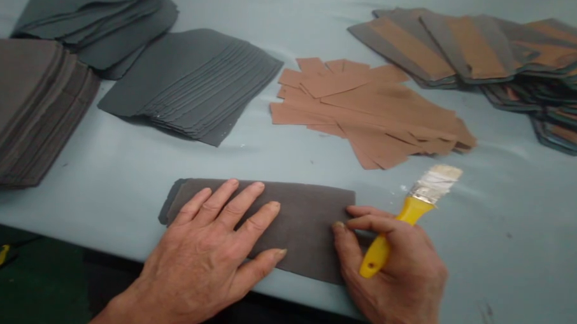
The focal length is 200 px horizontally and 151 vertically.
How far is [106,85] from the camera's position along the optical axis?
232mm

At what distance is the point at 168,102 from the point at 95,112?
100mm

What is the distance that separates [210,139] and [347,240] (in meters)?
0.212

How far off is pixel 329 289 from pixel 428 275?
9.1 cm

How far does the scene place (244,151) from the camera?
257mm

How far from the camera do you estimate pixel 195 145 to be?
23.3cm

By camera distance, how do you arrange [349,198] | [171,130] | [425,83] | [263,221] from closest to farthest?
[263,221] → [171,130] → [349,198] → [425,83]

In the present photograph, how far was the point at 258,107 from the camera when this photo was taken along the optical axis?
298mm

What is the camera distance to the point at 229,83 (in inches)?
10.81

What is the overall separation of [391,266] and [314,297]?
0.287 ft

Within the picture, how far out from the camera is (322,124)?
1.049ft

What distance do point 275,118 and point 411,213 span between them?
0.213 meters

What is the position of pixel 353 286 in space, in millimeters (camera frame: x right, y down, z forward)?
(58, 154, 203)

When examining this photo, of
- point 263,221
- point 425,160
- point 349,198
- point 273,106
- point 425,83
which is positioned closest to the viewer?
point 263,221

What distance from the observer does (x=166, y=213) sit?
18.9 cm

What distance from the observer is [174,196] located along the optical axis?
20.1 cm

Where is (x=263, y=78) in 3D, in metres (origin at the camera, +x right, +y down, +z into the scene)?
(-0.040, -0.170, 0.318)

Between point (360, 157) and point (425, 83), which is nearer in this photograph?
point (360, 157)

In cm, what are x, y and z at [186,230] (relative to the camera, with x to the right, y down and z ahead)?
(-9.3, 8.5, 16.7)

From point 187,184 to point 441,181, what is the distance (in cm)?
25.9

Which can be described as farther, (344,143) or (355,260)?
(344,143)

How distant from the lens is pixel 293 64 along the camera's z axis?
36.5cm
